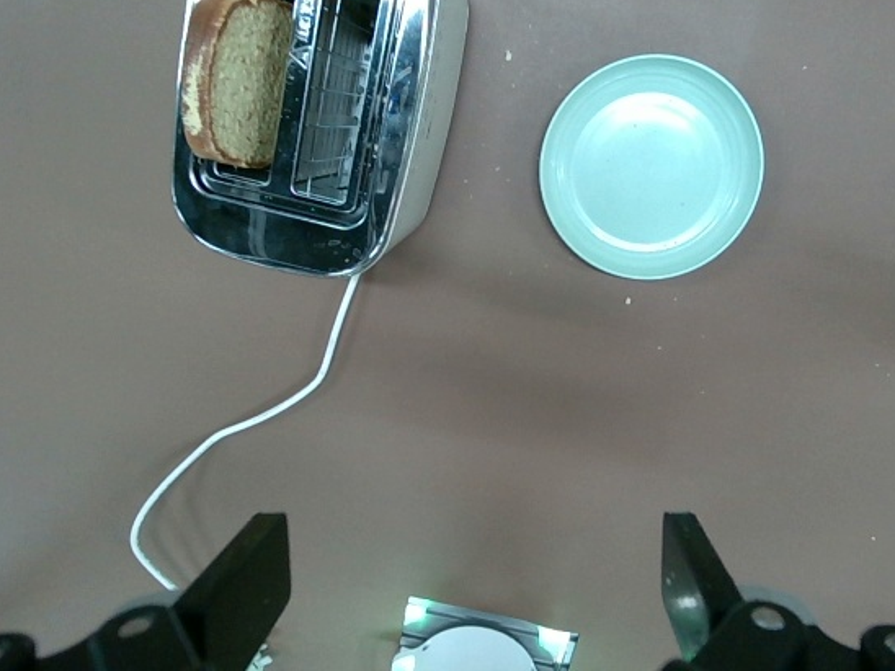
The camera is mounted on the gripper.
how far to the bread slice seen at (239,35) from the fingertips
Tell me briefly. Close to 329 millimeters.
